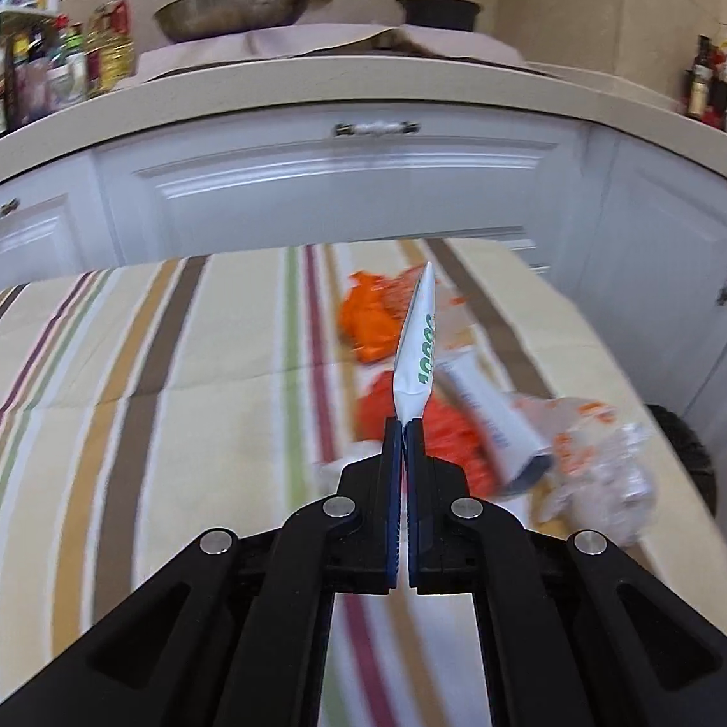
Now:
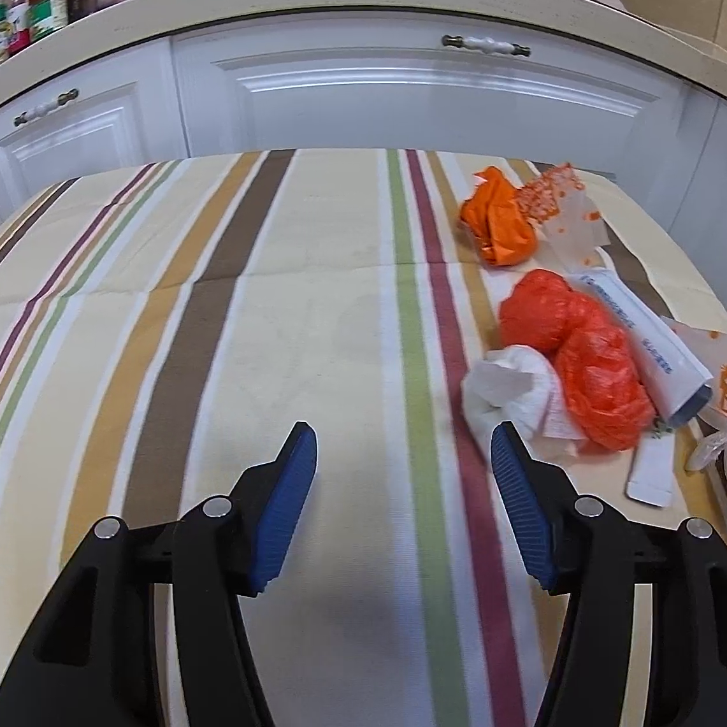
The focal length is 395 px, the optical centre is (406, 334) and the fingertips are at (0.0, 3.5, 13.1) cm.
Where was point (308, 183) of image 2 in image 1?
[218, 294]
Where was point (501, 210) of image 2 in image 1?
[366, 313]
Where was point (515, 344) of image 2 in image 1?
[368, 438]
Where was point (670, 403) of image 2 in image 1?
[507, 474]
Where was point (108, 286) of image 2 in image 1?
[61, 401]
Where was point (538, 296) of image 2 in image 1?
[380, 399]
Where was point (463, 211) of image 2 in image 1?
[338, 316]
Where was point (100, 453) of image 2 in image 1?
[72, 544]
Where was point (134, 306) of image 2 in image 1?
[83, 419]
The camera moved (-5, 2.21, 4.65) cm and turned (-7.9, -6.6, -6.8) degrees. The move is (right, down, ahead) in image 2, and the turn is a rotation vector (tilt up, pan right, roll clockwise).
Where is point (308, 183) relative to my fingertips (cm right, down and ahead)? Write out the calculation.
Match in image 1: (218, 294)
Lens distortion: too large to triangulate
Depth by eye ≈ 31.8 cm
Right of the camera ≈ -8.5 cm
Down from the camera ≈ -13.1 cm
Offset = (right, down, depth) - fingertips = (-8.5, -13.1, 31.8) - (0.0, 3.5, 13.1) = (-8.5, -16.6, 18.7) cm
Between the fingers? no
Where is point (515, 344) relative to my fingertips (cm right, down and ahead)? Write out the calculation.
Match in image 1: (368, 438)
Lens distortion: small
Without the rotation = (368, 438) rotated by (7.9, 6.6, 6.8) degrees = (405, 379)
Disparity in x = 405 - 515 = -110 px
Pixels from centre = 405 - 406 = -1 px
Depth = (focal length · move right - pixels from centre · move ahead) / disparity = (395 · (-5) - (-1) · 4.65) / (-110) = (-1975 - (-4.65)) / (-110) = -1970.35 / (-110) = 17.9 cm
Right of the camera = (x - centre x) · depth / focal length = (515 - 406) · 17.9 / 395 = 4.9 cm
Down from the camera = (y - centre y) · depth / focal length = (344 - 334) · 17.9 / 395 = 0.5 cm
Offset = (right, down, depth) - fingertips = (4.9, 0.5, 17.9) - (0.0, 3.5, 13.1) = (4.9, -3.0, 4.8) cm
Between the fingers? no
